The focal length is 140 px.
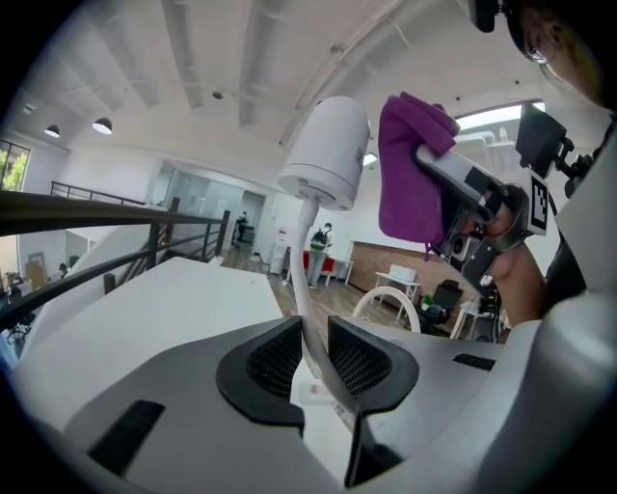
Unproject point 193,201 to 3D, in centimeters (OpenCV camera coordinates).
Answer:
(-452.2, -163.5, 446.4)

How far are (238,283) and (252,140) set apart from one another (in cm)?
444.9

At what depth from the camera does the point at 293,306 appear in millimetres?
2378

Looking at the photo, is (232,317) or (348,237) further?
(348,237)

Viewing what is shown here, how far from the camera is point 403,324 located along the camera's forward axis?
2.509m

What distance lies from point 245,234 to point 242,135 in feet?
12.994

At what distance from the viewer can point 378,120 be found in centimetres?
217.9

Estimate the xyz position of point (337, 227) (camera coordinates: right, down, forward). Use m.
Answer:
(0.834, -0.584, 4.853)

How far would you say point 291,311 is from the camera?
7.249 ft

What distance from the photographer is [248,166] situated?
11.898ft

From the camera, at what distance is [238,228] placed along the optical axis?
19.430 ft

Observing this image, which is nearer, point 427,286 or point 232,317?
point 232,317

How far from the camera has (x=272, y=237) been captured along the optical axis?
13.778 ft

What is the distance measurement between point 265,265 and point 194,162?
3669mm

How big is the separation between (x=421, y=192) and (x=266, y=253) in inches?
185.41

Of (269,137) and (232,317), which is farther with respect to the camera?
(269,137)

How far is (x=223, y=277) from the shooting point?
76.7cm
